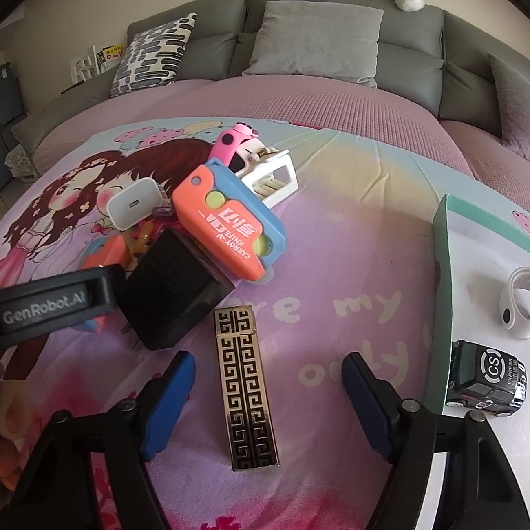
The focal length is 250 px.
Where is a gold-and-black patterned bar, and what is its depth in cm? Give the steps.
Position in the image: (247, 387)
Edge pixels: (221, 390), (265, 384)
Span in pixels = sqrt((265 - 221)^2 + (390 - 384)^2) = 44 px
True span: about 2.0 cm
Depth = focal length * true span / span in pixels = 250 * 2.0 / 44 = 11.4 cm
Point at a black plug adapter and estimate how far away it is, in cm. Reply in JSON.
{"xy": [176, 293], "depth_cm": 11.0}
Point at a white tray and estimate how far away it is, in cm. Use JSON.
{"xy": [477, 293], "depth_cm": 13.1}
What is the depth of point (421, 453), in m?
0.048
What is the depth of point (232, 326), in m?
0.121
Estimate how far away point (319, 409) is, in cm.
10.9
